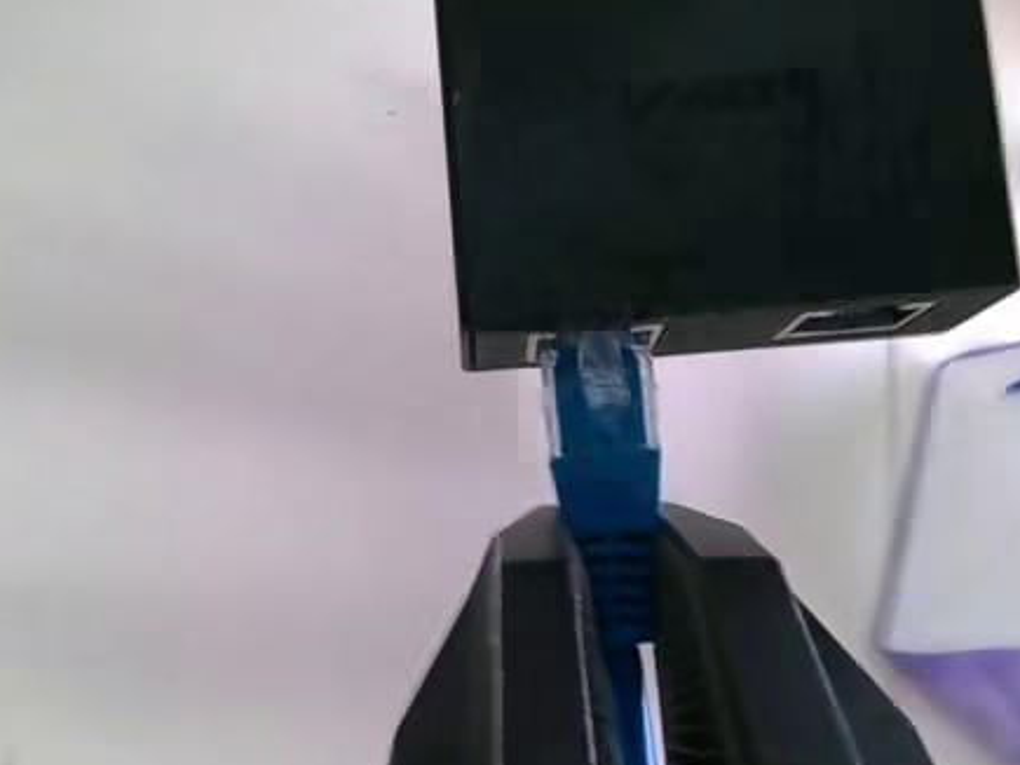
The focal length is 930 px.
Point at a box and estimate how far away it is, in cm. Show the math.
Position in the image: (714, 130)
Endpoints: (447, 146), (994, 105)
Apparent span = sqrt((994 - 447)^2 + (146 - 105)^2) = 549 px
Actual span: about 5.1 cm
Depth = focal length * actual span / apparent span = 930 * 5.1 / 549 = 8.6 cm
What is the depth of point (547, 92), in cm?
8.5
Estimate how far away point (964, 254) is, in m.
0.084
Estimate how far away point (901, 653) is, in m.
0.224
